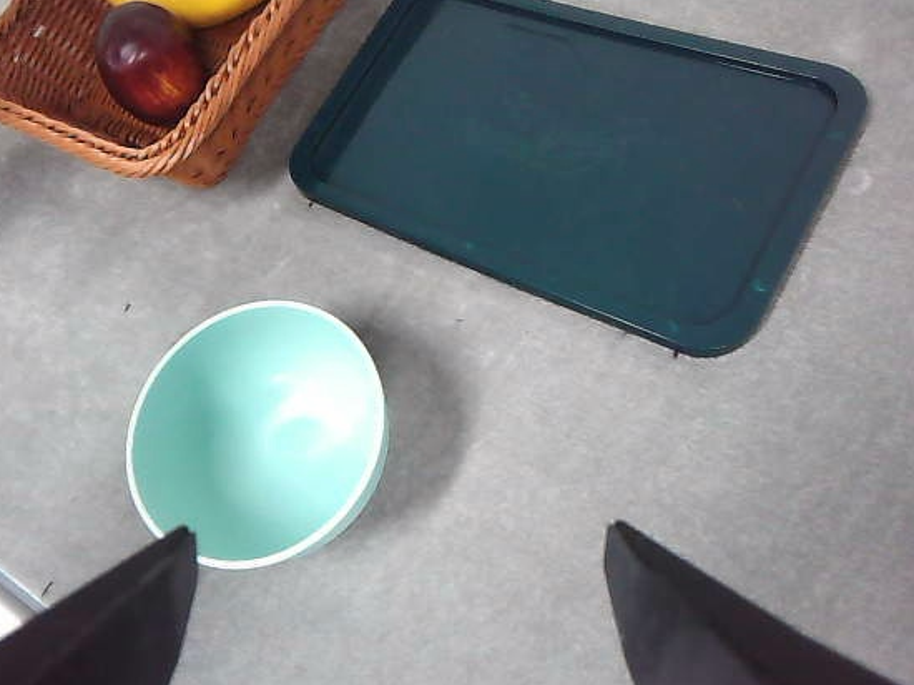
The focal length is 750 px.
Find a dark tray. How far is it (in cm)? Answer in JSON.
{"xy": [587, 157], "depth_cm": 38.8}
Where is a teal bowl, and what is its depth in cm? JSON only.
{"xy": [258, 433], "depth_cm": 38.2}
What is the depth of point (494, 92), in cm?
42.1
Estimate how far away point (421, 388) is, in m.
0.37
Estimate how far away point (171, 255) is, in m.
0.45
